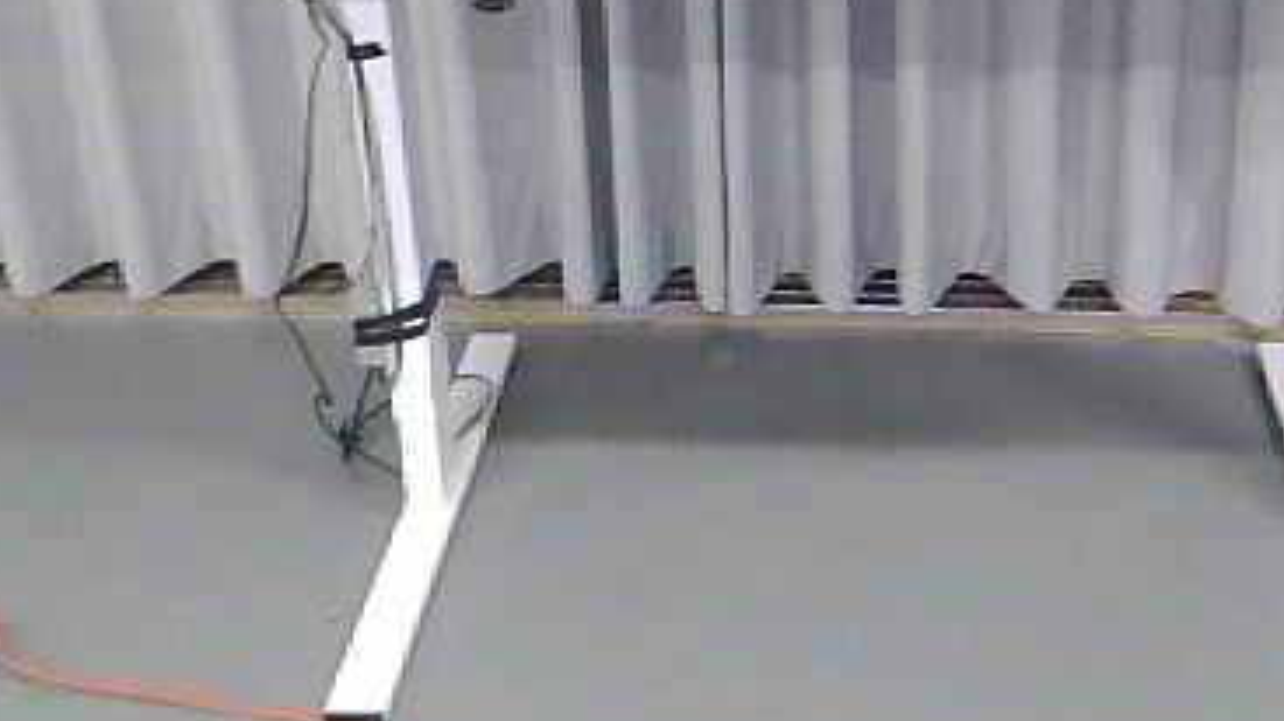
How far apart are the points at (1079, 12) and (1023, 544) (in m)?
0.669
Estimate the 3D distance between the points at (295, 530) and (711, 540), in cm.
49.2
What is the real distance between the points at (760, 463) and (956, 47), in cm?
59.3
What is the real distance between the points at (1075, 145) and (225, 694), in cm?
122.1
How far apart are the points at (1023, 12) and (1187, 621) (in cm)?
77.1
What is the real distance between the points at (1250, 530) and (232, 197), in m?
1.493
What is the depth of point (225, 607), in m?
1.914
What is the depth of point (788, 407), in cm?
225.4
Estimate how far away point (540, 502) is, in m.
2.082
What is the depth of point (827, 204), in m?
2.322
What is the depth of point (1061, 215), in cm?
229.9
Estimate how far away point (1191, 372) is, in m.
2.294
